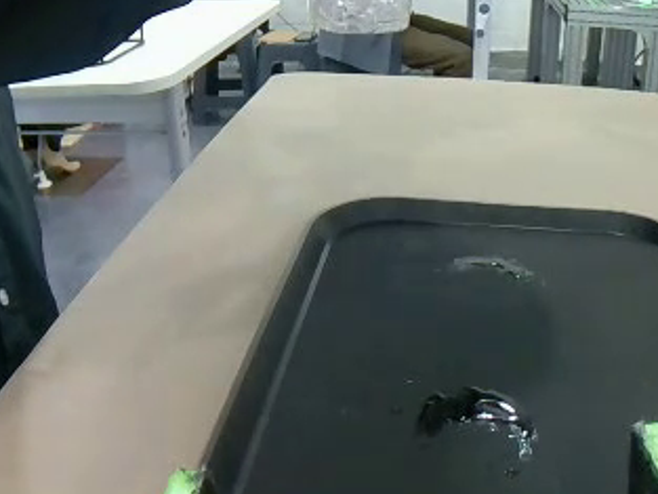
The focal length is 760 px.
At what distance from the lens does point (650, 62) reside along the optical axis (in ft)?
7.58

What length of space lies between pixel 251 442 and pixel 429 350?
0.372 ft

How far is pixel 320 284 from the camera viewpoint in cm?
46.4

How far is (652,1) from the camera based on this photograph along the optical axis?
214.8 centimetres

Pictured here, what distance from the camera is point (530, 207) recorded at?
1.734 ft

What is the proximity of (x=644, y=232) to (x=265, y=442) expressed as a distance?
31.2cm

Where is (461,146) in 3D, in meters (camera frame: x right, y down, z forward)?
(0.118, -0.091, 0.672)

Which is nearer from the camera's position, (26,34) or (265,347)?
(26,34)

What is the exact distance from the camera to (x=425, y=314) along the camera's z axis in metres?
0.43

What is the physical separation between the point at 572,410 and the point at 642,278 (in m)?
0.14

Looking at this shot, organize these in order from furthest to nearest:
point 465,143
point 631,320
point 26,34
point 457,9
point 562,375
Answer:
point 457,9 → point 465,143 → point 631,320 → point 562,375 → point 26,34

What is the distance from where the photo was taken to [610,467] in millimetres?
313

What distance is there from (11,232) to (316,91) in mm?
443

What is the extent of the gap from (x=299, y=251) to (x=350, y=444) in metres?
0.16

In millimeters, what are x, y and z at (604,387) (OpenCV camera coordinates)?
(138, 72, 362)

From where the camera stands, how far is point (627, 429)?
0.33 meters

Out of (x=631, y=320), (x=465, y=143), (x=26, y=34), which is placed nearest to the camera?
(x=26, y=34)

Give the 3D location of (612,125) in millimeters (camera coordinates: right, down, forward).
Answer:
(283, -122, 720)

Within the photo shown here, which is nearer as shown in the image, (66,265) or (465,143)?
(465,143)

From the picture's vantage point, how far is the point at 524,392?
365mm

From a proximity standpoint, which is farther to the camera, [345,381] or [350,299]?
[350,299]

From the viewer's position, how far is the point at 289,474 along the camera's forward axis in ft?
1.05

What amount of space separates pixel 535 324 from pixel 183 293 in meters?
0.21
